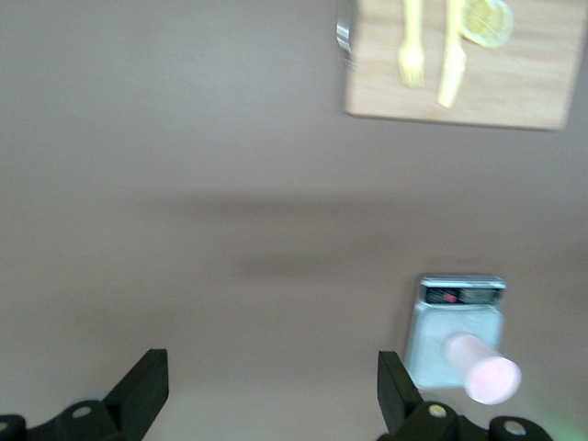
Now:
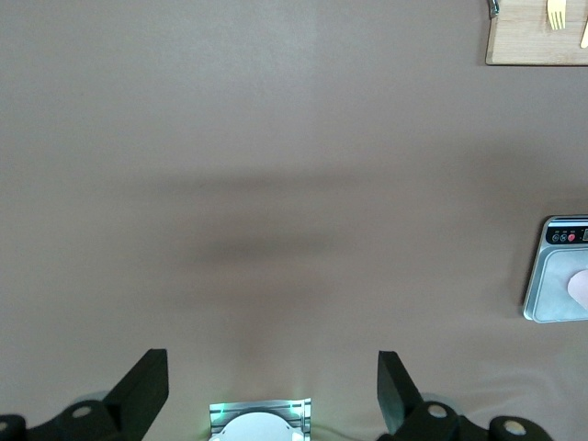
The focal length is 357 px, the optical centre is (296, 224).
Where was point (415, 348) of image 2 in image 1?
[288, 410]
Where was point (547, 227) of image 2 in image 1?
[422, 286]
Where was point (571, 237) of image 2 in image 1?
[447, 297]
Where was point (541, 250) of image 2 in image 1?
[417, 309]
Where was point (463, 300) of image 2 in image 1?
[338, 360]
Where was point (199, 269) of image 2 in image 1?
[35, 315]
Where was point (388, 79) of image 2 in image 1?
[239, 124]
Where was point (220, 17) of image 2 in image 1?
[50, 50]
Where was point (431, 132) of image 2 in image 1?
[290, 181]
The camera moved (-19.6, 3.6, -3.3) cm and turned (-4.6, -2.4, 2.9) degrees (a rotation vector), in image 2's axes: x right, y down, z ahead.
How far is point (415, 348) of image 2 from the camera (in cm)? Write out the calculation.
Match in image 1: (288, 410)
Lens distortion: small
With the camera's turn undone = (288, 410) rotated by (4.6, 2.4, -2.9) degrees = (311, 375)
Disparity in x = 311 - 415 = -104 px
Pixels from centre = 311 - 296 = 15 px
Depth = (focal length * move right - pixels from centre * move ahead) / disparity = (357 * (-19.6) - 15 * (-3.3)) / (-104) = (-6997.2 - (-49.5)) / (-104) = -6947.7 / (-104) = 66.8 cm
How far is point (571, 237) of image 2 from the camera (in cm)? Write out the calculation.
Match in image 1: (447, 297)
Lens distortion: small
With the camera's turn undone = (447, 297) rotated by (4.6, 2.4, -2.9) degrees = (466, 261)
Disparity in x = 466 - 571 = -105 px
Pixels from centre = 466 - 296 = 170 px
Depth = (focal length * move right - pixels from centre * move ahead) / disparity = (357 * (-19.6) - 170 * (-3.3)) / (-105) = (-6997.2 - (-561)) / (-105) = -6436.2 / (-105) = 61.3 cm
